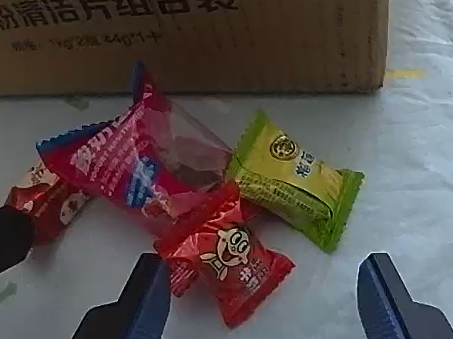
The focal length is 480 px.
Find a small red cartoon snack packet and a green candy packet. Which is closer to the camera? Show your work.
Small red cartoon snack packet: pixel (216, 240), depth: about 12.1 cm
Green candy packet: pixel (276, 174), depth: about 14.3 cm
Comparison: 12.1 < 14.3
Answer: small red cartoon snack packet
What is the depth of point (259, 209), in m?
0.16
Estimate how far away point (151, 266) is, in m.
0.11
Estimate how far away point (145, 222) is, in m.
0.14
